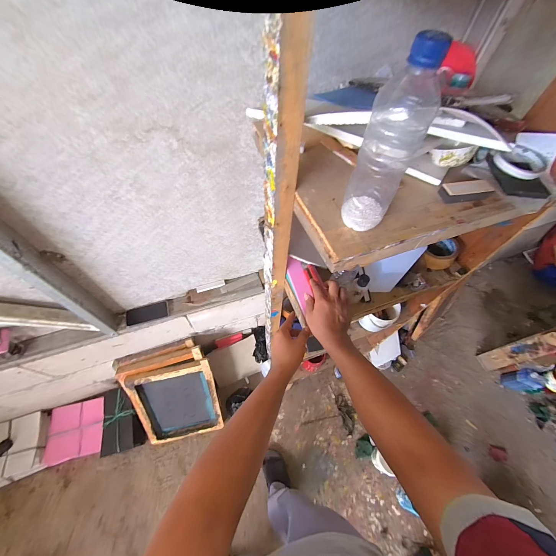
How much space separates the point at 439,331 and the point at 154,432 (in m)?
1.663

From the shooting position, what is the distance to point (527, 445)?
4.013ft

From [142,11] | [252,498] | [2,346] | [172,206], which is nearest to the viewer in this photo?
[142,11]

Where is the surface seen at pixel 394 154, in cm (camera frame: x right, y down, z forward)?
(14.7, -15.5, 31.5)

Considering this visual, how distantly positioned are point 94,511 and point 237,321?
1025 mm

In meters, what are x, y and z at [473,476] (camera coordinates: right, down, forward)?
(0.251, 0.254, 0.321)

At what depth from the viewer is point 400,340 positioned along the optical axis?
1.509 m

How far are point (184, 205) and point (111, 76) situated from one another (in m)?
0.299

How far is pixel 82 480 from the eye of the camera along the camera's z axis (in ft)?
3.814

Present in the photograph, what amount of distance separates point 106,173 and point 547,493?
82.85 inches

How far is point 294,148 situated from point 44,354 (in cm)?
113.7

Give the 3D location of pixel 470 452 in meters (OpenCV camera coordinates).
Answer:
(0.933, 0.844, 1.212)

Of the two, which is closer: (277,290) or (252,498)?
(277,290)

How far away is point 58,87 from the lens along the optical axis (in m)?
0.423

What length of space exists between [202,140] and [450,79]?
548 mm

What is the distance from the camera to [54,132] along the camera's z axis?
1.534 ft

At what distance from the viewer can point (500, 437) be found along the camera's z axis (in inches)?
48.56

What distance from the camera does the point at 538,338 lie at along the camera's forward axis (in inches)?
46.13

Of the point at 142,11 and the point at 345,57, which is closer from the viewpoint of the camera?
the point at 142,11

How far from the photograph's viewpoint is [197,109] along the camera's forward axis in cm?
52.1

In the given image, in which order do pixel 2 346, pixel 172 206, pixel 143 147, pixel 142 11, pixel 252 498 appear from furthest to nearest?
1. pixel 252 498
2. pixel 2 346
3. pixel 172 206
4. pixel 143 147
5. pixel 142 11

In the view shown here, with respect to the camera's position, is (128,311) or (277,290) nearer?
(277,290)

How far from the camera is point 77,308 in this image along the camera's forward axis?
76.4cm
